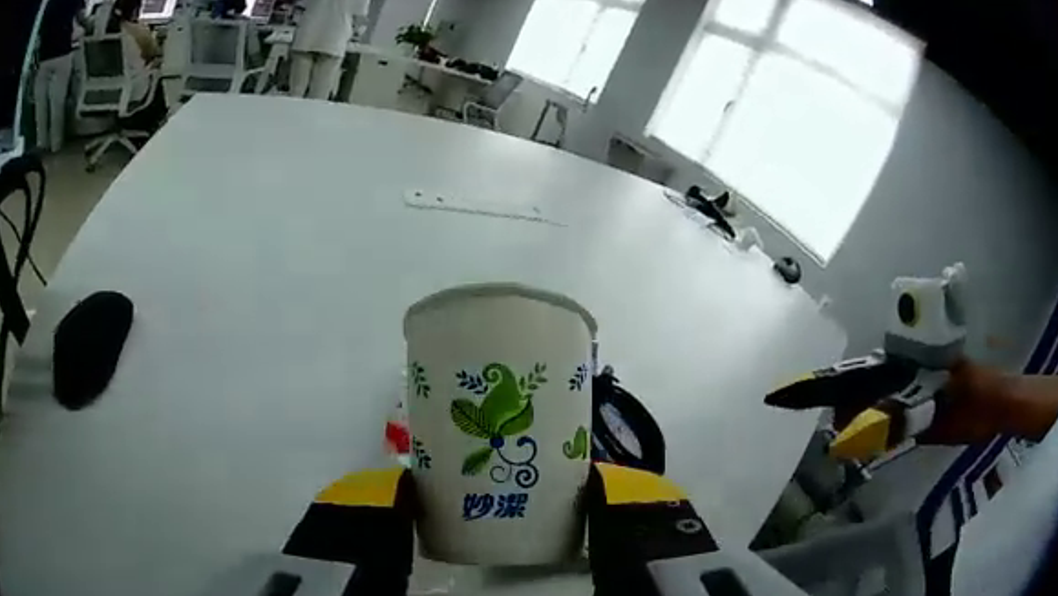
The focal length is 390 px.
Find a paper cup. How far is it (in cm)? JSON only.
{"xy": [499, 353], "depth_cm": 10.2}
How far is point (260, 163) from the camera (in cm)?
46.8
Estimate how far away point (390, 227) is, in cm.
45.6
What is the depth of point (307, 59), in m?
1.99
